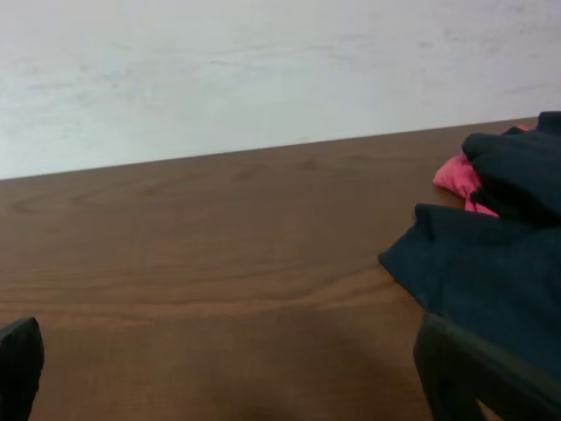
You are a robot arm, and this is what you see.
The distance separating the red cloth located at (463, 177) from the fingertips is 418 mm.
Relative to the gripper, the navy folds located at (510, 257) is on the right.
Only counting the approach direction, the navy folds located at (510, 257) is forward of the fingertip plane by 183 mm.
